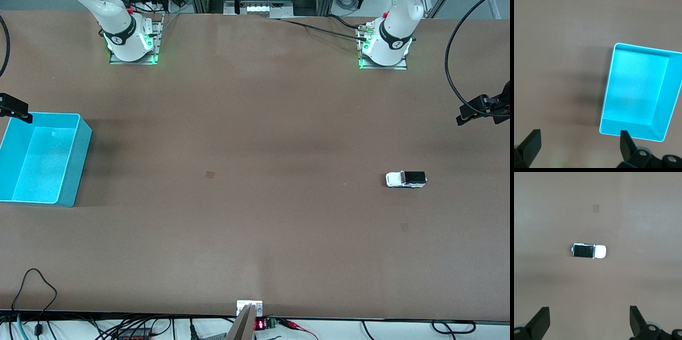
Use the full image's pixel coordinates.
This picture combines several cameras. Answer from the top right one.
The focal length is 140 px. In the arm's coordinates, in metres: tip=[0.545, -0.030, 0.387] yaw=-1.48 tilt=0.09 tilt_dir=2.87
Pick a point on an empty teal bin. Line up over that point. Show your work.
Empty teal bin: pixel (635, 88)
Going straight down, the gripper lands at: (590, 79)
Offset right in the picture ≈ 0.183 m
Offset up in the picture ≈ -0.035 m
Picture right, in the arm's axes = (cos(yaw), sin(yaw)) = (cos(-1.48), sin(-1.48)) = (0.091, -0.996)
Picture up, in the arm's axes = (-sin(yaw), cos(yaw)) = (0.996, 0.091)
Move = offset right * picture right + offset up * picture up = 0.183 * (0.091, -0.996) + (-0.035) * (0.996, 0.091) = (-0.018, -0.185) m
New position = tip + move = (0.545, -0.030) + (-0.018, -0.185) = (0.527, -0.215) m
Distance to move = sqrt((-0.018)^2 + (-0.185)^2) = 0.186 m
Lined up before moving (within 0.02 m)? 0.186 >= 0.02, so no
